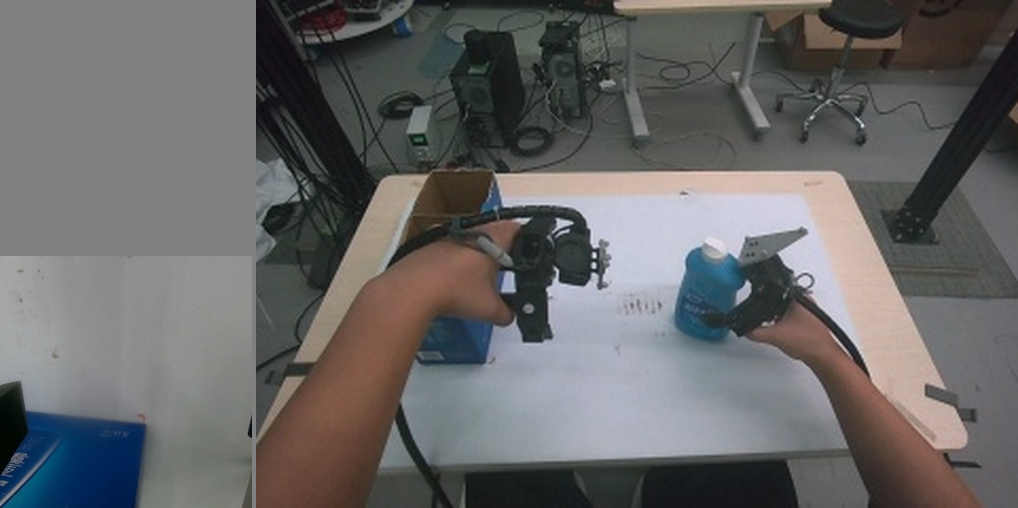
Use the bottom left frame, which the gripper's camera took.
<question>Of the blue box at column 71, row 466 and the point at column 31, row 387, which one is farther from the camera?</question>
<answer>the point at column 31, row 387</answer>
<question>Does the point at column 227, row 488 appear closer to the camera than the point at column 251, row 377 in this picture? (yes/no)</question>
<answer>no</answer>
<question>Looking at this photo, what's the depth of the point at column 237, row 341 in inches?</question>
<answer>about 9.8 inches</answer>
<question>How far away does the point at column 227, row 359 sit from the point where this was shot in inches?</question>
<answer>about 10.1 inches</answer>
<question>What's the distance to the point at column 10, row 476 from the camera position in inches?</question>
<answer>about 8.2 inches</answer>
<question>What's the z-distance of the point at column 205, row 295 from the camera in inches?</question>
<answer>about 9.3 inches</answer>
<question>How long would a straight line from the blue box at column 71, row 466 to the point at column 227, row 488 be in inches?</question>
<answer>about 8.8 inches</answer>
